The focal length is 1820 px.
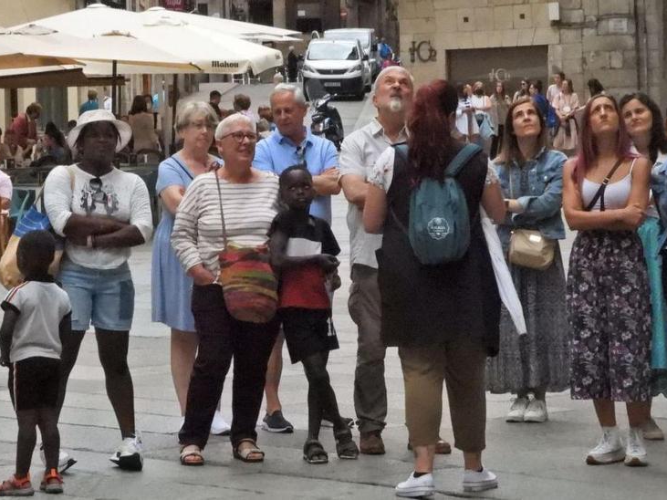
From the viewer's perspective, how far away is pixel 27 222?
801 cm

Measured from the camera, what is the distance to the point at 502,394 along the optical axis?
994 centimetres

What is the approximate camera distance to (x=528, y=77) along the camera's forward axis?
2092 inches

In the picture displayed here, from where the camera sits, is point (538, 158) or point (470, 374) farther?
point (538, 158)

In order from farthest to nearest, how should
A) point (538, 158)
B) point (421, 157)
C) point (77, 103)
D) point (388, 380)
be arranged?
point (77, 103), point (388, 380), point (538, 158), point (421, 157)

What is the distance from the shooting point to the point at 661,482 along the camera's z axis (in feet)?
25.2

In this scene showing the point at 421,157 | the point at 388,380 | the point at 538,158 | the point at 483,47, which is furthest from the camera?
the point at 483,47

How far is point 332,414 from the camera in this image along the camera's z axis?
26.8 ft

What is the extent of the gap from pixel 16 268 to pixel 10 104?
23268mm

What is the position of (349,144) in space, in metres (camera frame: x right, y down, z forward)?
(0.07, -0.47, 8.18)

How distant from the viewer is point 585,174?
322 inches

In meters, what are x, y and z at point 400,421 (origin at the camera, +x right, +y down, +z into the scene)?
(0.34, 0.88, 9.33)

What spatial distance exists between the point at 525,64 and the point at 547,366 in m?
45.1

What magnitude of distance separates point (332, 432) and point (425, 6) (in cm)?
4648

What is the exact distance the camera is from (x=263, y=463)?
8158 millimetres

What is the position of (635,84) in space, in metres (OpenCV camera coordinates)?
(8.27, -4.54, 50.21)

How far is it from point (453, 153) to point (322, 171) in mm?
1538

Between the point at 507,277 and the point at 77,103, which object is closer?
the point at 507,277

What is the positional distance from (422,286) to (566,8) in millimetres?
46079

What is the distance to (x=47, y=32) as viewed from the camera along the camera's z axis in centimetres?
1903

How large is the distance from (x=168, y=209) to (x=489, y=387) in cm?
184

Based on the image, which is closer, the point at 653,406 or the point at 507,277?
the point at 507,277

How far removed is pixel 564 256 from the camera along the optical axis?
18.7 metres
